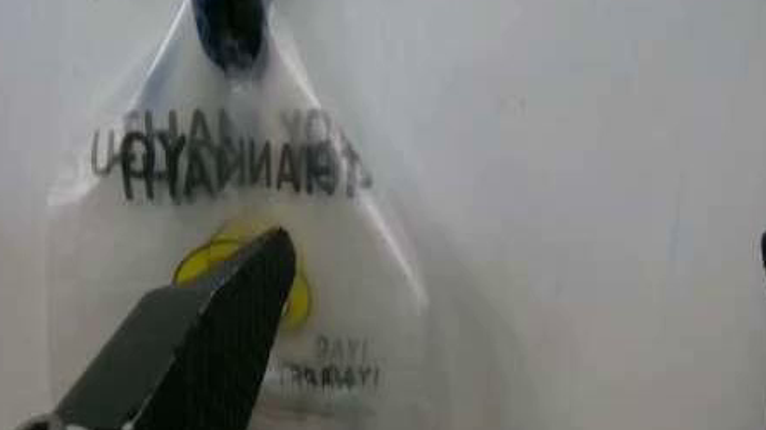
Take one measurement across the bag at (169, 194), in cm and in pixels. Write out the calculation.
Physical span ~ 27.3 cm
Opposite edges: (48, 198), (374, 189)
Apparent span = sqrt((374 - 48)**2 + (198 - 189)**2) = 326 px
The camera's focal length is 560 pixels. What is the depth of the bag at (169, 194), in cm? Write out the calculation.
Depth = focal length * physical span / apparent span = 560 * 27.3 / 326 = 46.9 cm
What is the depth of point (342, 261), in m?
0.470
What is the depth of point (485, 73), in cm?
49.3
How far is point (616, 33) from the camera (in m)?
0.488
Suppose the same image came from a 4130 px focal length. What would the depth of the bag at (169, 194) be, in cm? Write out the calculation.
Depth = focal length * physical span / apparent span = 4130 * 27.3 / 326 = 345.9 cm
